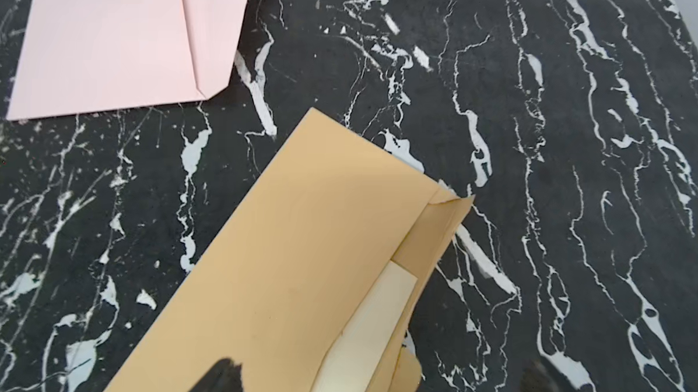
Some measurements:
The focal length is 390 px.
Query: How far must the fingertips go to be at the letter paper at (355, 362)? A rough figure will do. Don't use digits.
Result: Twelve centimetres
